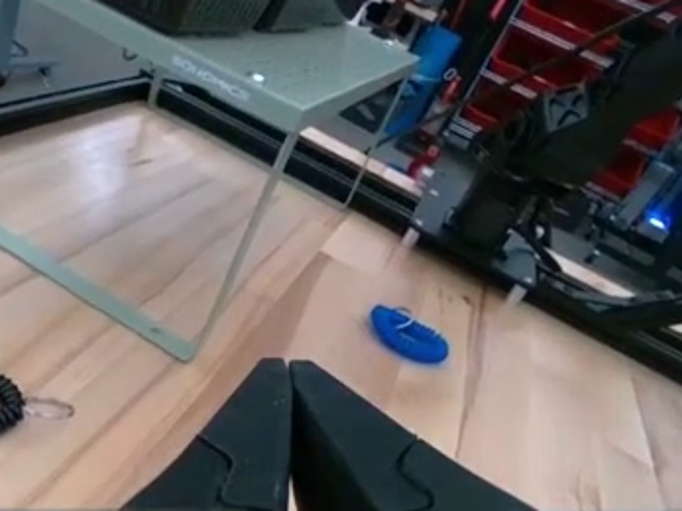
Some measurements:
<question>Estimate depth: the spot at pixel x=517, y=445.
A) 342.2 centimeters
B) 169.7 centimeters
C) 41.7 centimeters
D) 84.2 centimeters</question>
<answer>C)</answer>
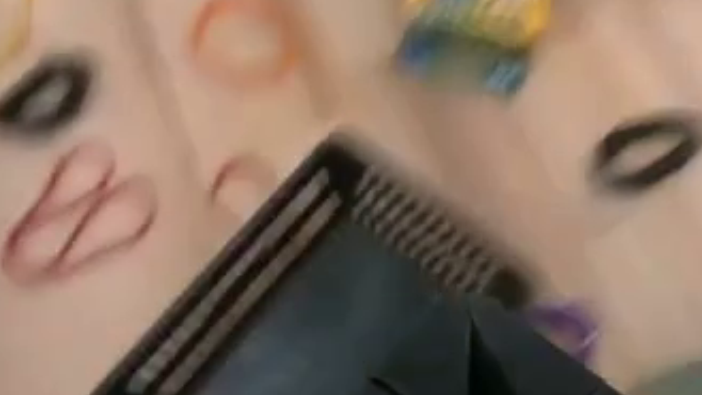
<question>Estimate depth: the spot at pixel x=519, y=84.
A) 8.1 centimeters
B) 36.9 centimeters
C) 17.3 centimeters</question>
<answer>B)</answer>
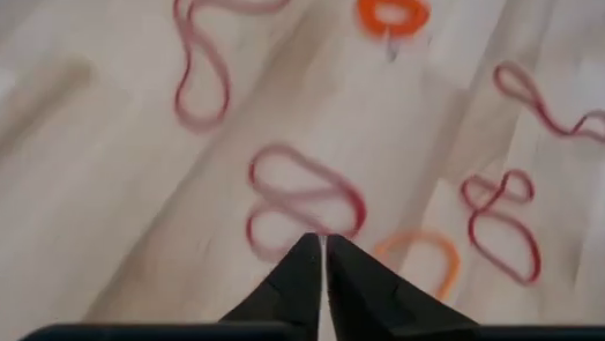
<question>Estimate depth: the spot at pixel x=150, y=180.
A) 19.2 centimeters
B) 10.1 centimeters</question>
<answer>A)</answer>
